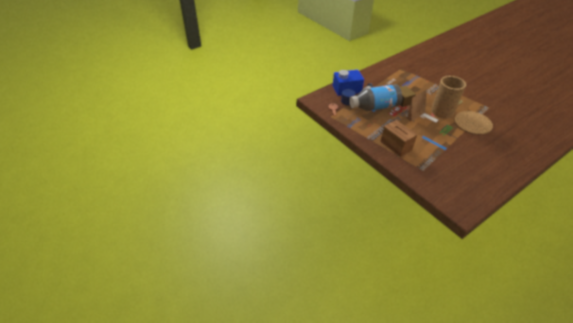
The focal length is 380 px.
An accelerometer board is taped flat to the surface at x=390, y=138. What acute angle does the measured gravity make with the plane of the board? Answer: 1°.
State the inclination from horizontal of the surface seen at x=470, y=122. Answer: 0°.
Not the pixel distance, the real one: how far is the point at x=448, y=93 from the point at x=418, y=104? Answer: 3 inches.
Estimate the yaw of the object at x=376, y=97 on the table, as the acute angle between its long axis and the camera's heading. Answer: 75°.
